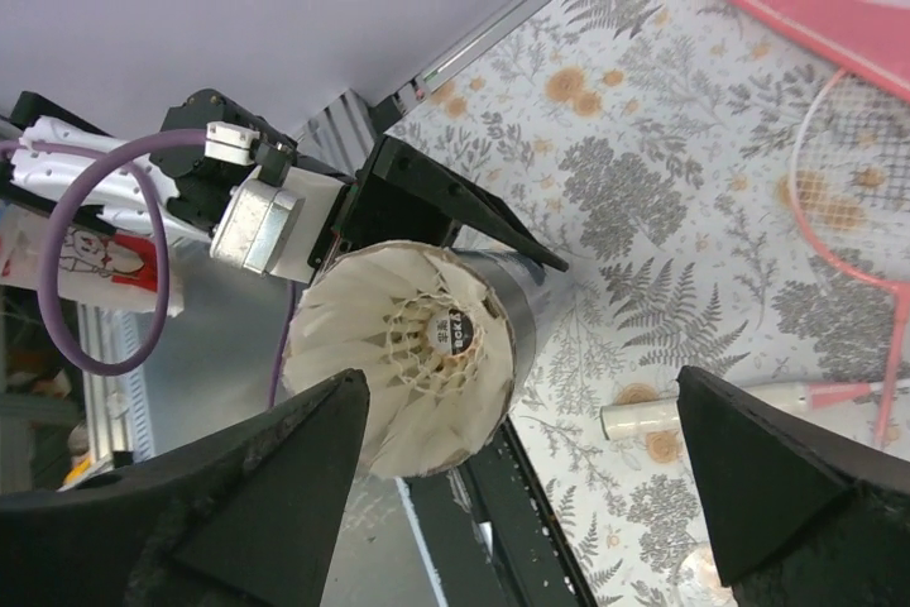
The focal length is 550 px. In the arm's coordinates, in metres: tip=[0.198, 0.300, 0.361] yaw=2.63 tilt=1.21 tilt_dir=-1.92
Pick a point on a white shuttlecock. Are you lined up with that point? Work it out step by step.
White shuttlecock: at (398, 319)
Where the gripper would land if it went straight down: (521, 376)
Offset right in the picture ≈ -0.036 m
Offset up in the picture ≈ 0.019 m
Picture right, in the arm's axes = (cos(yaw), sin(yaw)) = (cos(2.63), sin(2.63)) = (-0.872, 0.490)
Picture up, in the arm's axes = (-sin(yaw), cos(yaw)) = (-0.490, -0.872)
Move = offset right × picture right + offset up × picture up = -0.036 × (-0.872, 0.490) + 0.019 × (-0.490, -0.872) = (0.022, -0.034) m
New position = tip + move = (0.198, 0.300) + (0.022, -0.034) = (0.220, 0.266) m
Distance to move = √(0.022² + (-0.034)²) = 0.040 m
Lined up (within 0.02 m)? 0.040 ≥ 0.02, so no
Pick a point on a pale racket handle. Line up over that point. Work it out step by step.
Pale racket handle: at (628, 420)
Where the gripper would land if it went straight down: (521, 376)
Offset right in the picture ≈ -0.050 m, after correcting for the viewing angle (in raw pixels, the point is right of the landing spot)
Offset up in the picture ≈ 0.022 m, after correcting for the viewing angle (in raw pixels, the point is below the landing spot)
Picture right, in the arm's axes = (cos(yaw), sin(yaw)) = (cos(2.63), sin(2.63)) = (-0.872, 0.490)
Picture up, in the arm's axes = (-sin(yaw), cos(yaw)) = (-0.490, -0.872)
Move = offset right × picture right + offset up × picture up = -0.050 × (-0.872, 0.490) + 0.022 × (-0.490, -0.872) = (0.033, -0.044) m
New position = tip + move = (0.198, 0.300) + (0.033, -0.044) = (0.231, 0.256) m
Distance to move = √(0.033² + (-0.044)²) = 0.055 m
Lined up already (within 0.02 m)? 0.055 ≥ 0.02, so no
